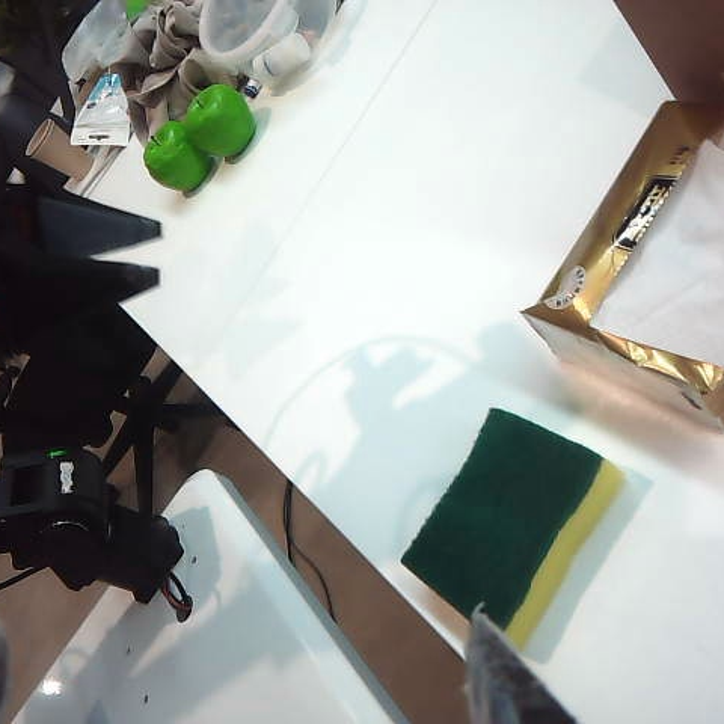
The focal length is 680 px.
Guess how far the sponge near [498, 543] is from the lens.
A. 0.34 meters
B. 0.10 meters
C. 0.16 meters
D. 0.23 meters
Answer: A.
Measured only along the gripper's pointing direction, how far away from the fingertips is the box near [699, 388]?
A. 0.18 meters
B. 0.13 meters
C. 0.26 meters
D. 0.09 meters
Answer: A.
Side of the box near [699, 388] with respect to the end effector: left or right?
A. left
B. right
Answer: B.
How far across, left or right, is the sponge near [498, 543] from the jaws?
A. right 0.10 meters
B. left 0.10 meters
Answer: A.
